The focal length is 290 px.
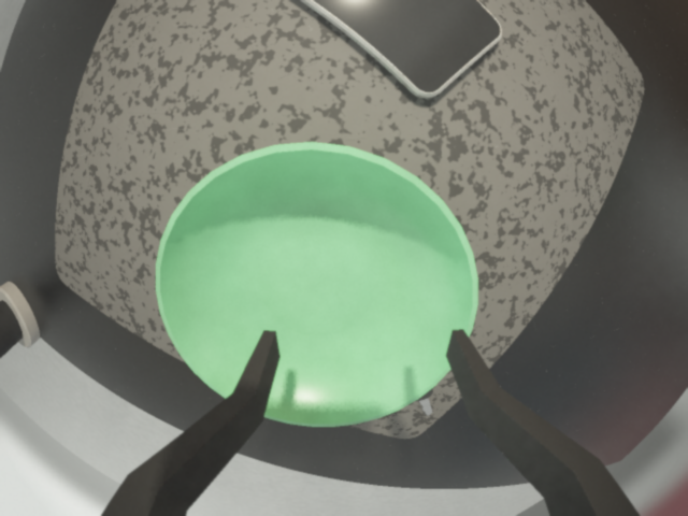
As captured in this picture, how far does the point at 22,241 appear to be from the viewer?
0.16 meters

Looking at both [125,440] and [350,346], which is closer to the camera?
[350,346]

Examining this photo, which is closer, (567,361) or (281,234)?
(281,234)

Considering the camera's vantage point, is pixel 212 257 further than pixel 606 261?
No

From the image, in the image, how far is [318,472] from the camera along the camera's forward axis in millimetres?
276

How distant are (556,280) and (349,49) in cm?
21.5

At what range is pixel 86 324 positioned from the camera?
0.20m

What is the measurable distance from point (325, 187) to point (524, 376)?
9.82 inches

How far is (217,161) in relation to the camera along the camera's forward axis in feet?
0.48

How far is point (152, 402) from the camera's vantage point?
23.3 cm

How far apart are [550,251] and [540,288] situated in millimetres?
31

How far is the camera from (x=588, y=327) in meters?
0.20

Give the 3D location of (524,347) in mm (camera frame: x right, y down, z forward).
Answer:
(156, 78, 205)

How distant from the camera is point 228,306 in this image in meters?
0.17

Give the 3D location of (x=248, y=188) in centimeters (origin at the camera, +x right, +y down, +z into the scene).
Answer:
(-4.7, -3.4, 13.2)

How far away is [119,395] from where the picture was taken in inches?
9.20

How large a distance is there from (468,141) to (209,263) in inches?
6.55
